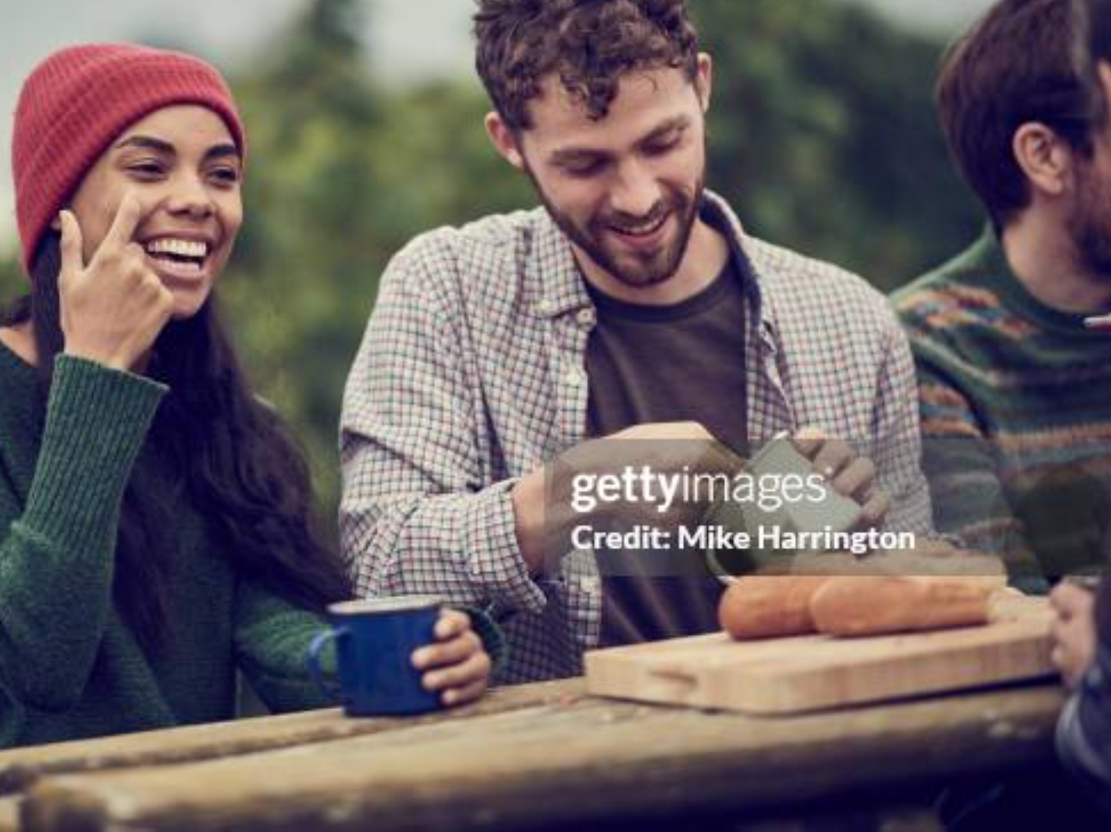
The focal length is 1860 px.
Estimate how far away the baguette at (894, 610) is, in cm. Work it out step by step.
Opposite edges: (807, 606), (994, 606)
Physical size ≈ 23.4 cm
Size in pixels = 994 - 807 = 187 px
Depth = focal length × physical size / size in pixels = 1860 × 23.4 / 187 = 232.7 cm
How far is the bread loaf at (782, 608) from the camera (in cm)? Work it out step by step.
Opposite edges: (721, 627), (832, 578)
Physical size ≈ 15.8 cm
Size in pixels = √((832 - 721)² + (627 - 578)²) = 121 px
Depth = focal length × physical size / size in pixels = 1860 × 15.8 / 121 = 242.9 cm
